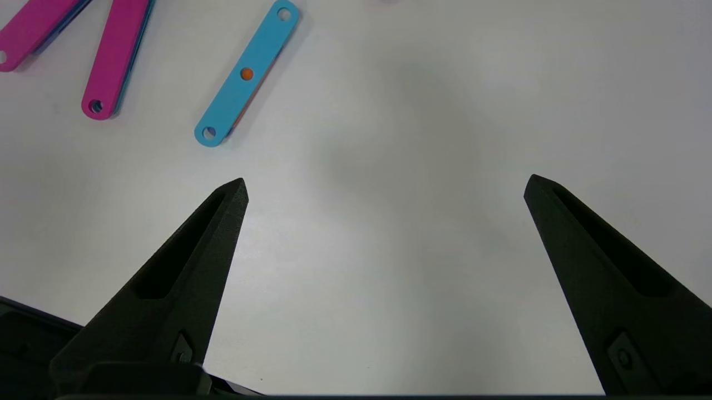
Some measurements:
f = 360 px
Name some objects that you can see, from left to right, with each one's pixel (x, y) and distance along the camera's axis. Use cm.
- magenta flat plastic strip: [124, 26], 24.8 cm
- blue flat plastic strip: [229, 104], 25.8 cm

